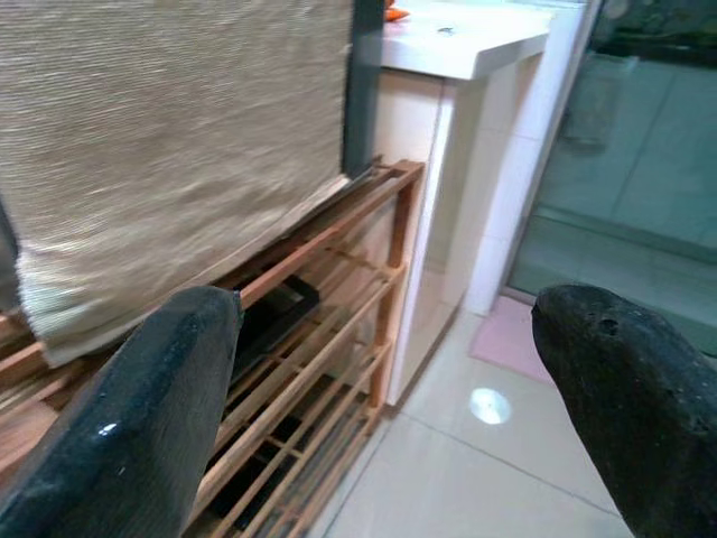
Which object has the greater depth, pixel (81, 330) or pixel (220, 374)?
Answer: pixel (81, 330)
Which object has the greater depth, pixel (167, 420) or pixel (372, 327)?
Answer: pixel (372, 327)
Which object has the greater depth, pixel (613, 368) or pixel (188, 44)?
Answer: pixel (188, 44)
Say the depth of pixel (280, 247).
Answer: 44.5 centimeters
